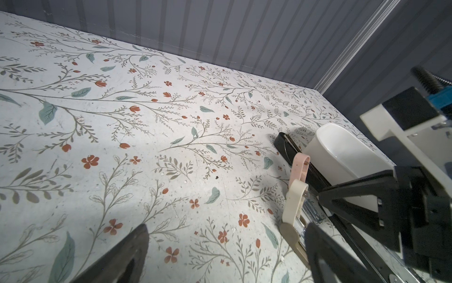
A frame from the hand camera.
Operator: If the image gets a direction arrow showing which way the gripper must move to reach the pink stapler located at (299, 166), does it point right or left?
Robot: right
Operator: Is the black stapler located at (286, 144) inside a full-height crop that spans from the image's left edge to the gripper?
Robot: no
